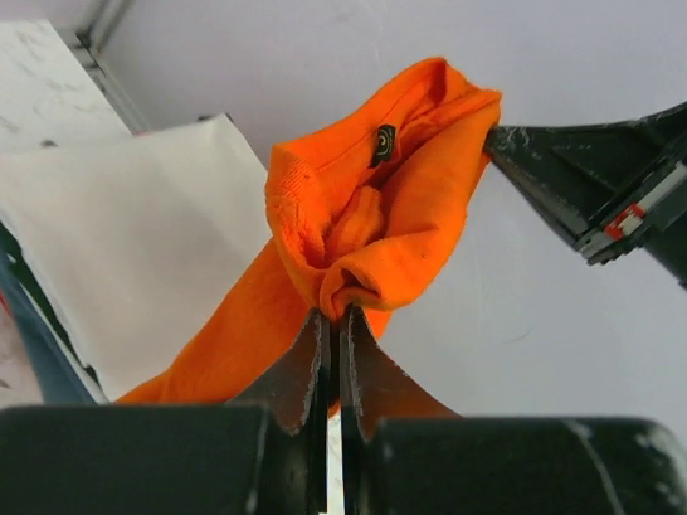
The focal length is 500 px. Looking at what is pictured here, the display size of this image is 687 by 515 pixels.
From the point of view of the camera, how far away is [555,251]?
511 millimetres

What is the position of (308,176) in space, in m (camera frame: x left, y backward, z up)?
(0.012, -0.171, 0.028)

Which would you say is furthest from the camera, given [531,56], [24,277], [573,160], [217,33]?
[217,33]

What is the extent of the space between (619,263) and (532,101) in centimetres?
18.3

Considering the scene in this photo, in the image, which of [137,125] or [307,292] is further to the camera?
[137,125]

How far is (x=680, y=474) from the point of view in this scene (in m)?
0.031

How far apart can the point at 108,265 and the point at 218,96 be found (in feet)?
1.068

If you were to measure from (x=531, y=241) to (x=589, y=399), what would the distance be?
20.4cm

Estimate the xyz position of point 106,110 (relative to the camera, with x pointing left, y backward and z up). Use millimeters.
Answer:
(286, -590, 178)

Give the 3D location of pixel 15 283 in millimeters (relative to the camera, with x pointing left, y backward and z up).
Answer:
(232, -344, -19)

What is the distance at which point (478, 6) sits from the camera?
0.451m

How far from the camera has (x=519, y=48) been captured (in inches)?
17.73

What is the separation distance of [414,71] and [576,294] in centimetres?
37.3

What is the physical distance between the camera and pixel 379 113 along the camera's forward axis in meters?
0.217

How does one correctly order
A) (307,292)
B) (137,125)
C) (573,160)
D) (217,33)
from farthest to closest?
1. (137,125)
2. (217,33)
3. (573,160)
4. (307,292)

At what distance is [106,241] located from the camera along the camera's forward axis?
372mm

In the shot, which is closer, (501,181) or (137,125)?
(501,181)

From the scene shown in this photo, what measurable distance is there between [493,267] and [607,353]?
0.496 feet

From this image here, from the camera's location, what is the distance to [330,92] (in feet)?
1.803

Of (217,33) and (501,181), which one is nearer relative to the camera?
(501,181)

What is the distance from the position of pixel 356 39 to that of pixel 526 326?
365 millimetres

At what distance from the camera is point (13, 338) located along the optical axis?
415 mm

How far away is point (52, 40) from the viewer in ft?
1.892
